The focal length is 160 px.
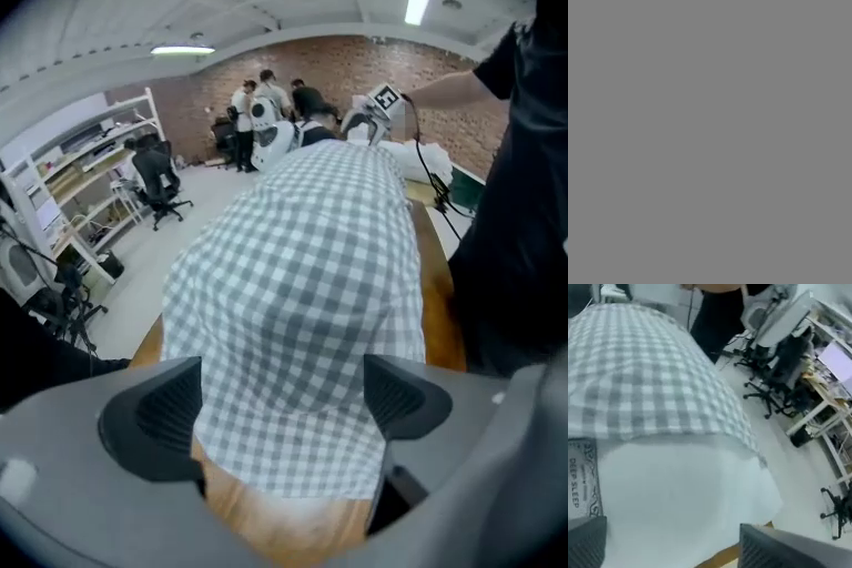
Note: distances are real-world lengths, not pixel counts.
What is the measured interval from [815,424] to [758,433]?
1.13 metres

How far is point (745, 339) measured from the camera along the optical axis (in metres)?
2.45

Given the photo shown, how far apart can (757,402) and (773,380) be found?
405 mm

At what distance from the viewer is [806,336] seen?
1.37 metres

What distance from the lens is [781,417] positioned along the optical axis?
206.3cm

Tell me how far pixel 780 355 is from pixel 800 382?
35.7cm

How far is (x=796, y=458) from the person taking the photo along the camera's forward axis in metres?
1.69

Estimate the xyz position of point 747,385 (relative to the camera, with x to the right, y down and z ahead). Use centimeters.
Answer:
(50.5, -54.1, 213.9)

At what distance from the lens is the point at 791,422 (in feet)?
6.95

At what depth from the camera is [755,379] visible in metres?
2.39

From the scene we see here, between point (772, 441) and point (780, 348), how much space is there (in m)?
0.97

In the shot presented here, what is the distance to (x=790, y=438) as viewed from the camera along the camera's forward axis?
73.57 inches

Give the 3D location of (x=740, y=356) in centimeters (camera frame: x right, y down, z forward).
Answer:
(53.8, -118.3, 269.7)

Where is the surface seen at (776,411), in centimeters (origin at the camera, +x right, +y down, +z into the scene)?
(87.1, -19.1, 206.3)

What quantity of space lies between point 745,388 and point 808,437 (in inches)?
37.90

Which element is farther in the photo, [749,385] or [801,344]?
[749,385]

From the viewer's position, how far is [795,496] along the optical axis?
4.435 feet

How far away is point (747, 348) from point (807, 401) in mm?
1256

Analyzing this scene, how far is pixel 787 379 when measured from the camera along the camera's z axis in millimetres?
1616
